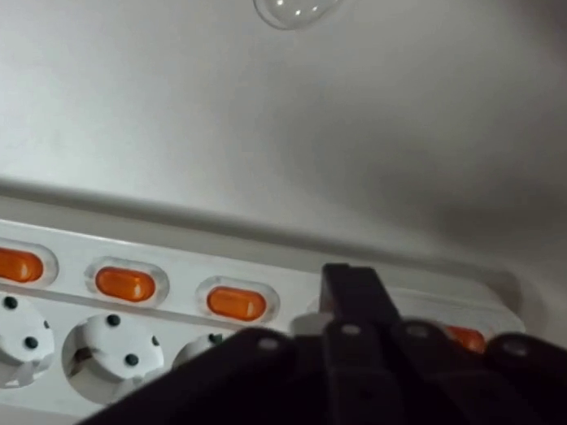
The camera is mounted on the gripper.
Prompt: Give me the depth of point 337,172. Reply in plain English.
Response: Maybe 0.248 meters.

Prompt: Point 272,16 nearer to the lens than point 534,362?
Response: Nope.

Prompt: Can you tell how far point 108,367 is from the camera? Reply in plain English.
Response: It's about 0.242 meters away.

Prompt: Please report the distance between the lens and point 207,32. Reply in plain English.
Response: About 0.232 meters.

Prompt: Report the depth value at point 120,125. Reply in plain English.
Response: 0.239 meters, roughly.

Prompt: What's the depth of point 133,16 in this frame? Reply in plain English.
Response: About 0.229 meters from the camera.

